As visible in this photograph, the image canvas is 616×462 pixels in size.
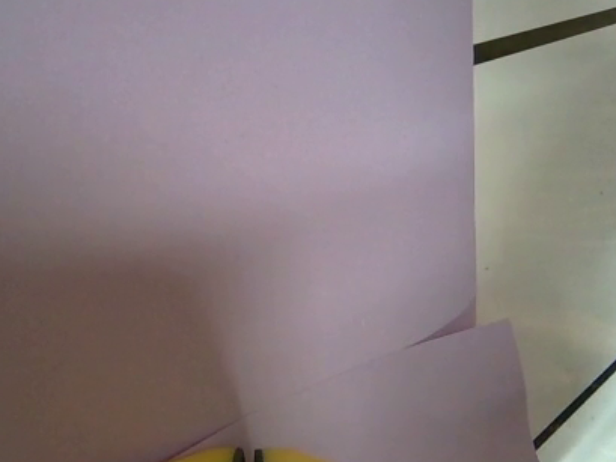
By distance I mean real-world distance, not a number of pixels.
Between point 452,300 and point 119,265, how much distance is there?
2.99 inches

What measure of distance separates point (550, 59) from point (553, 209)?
0.035 metres

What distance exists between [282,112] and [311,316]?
0.034 m

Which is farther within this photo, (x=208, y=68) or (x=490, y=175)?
(x=490, y=175)

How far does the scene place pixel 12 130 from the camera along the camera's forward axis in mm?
66

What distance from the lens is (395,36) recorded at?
0.356 feet

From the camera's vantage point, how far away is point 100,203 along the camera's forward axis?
73 millimetres

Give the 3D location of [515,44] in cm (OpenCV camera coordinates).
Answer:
(4.4, -4.0, 13.5)

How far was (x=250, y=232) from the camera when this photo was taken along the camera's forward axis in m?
0.090

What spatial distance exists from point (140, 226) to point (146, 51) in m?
0.023

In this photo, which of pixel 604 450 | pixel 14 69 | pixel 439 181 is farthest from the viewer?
pixel 604 450

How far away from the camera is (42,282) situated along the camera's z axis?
6.9 cm

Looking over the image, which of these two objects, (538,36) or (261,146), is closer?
(261,146)

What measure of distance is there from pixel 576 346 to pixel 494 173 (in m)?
0.065

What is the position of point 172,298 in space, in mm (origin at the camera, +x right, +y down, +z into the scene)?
(-19, 10, 82)

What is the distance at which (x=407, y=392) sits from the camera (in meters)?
0.120

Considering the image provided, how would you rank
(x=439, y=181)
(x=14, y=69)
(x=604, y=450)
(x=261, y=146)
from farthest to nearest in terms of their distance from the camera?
1. (x=604, y=450)
2. (x=439, y=181)
3. (x=261, y=146)
4. (x=14, y=69)

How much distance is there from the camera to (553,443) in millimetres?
167

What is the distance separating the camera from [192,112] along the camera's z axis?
81mm

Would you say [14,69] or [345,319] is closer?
[14,69]

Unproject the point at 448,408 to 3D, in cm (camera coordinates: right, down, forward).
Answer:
(3.0, 3.8, 13.0)

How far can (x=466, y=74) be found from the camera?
0.124 metres
